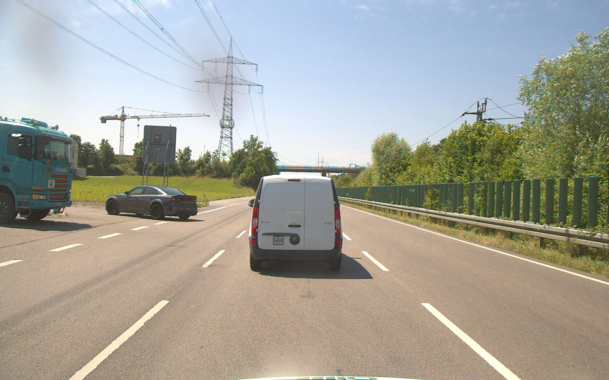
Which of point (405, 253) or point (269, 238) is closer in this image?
point (269, 238)

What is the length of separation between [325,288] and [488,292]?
2.48 m

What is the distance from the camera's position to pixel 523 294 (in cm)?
774

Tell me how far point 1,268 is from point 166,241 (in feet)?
17.3

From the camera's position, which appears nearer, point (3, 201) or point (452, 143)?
point (3, 201)

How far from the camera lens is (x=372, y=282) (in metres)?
8.48

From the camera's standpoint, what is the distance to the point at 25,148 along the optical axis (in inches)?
674

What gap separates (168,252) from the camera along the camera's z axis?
1223cm

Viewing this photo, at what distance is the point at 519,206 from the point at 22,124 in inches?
658

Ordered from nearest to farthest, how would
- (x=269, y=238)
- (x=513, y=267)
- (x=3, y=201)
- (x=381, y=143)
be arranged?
(x=269, y=238)
(x=513, y=267)
(x=3, y=201)
(x=381, y=143)

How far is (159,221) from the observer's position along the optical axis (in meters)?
22.3

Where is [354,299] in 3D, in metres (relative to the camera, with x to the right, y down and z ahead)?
(0.64, 1.52, 7.29)

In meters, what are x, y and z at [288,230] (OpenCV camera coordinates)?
(-0.38, 0.73, 9.08)

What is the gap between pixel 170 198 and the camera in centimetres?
2301

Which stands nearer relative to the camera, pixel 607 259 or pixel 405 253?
pixel 607 259

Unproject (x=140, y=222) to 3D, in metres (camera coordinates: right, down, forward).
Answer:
(-7.08, 1.41, 21.47)

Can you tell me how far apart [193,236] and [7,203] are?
6.80 metres

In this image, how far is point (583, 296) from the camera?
768cm

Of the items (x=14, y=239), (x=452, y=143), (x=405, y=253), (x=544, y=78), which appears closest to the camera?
(x=405, y=253)

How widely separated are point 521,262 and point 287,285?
6097 mm

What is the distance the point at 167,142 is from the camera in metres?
36.7

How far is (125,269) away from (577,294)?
7741 millimetres

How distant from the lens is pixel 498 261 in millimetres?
11553
